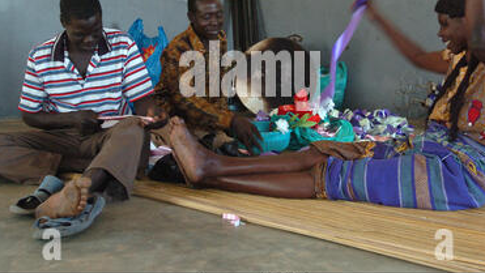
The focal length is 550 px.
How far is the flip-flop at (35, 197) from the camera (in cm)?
201.8
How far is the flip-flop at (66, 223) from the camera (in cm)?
179.6
